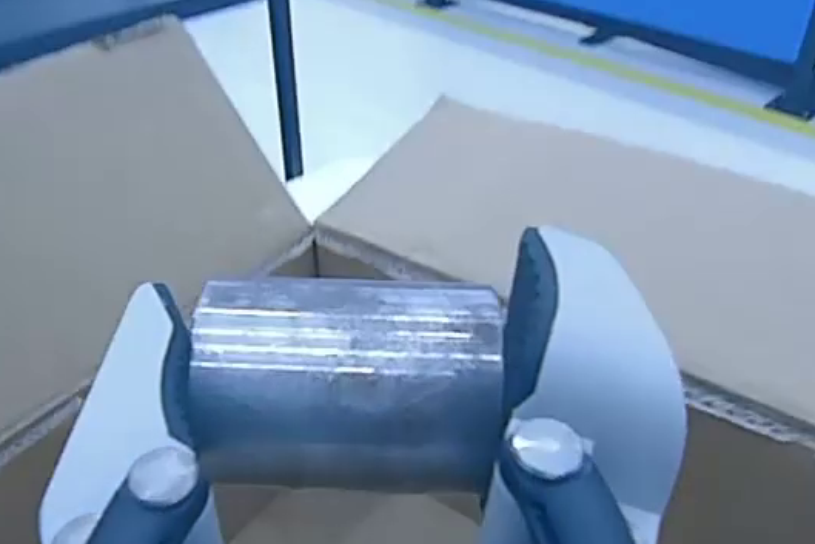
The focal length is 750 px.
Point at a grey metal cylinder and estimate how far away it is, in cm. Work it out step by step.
Position in the image: (345, 390)
Edges: (336, 488), (343, 279)
Apparent size = √((343 − 336)² + (488 − 279)²) = 209 px
True size ≈ 3.3 cm
Depth = focal length × true size ÷ apparent size = 750 × 3.3 ÷ 209 = 11.8 cm
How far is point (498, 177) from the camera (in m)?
0.38
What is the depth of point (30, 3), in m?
0.74
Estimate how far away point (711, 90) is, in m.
2.37
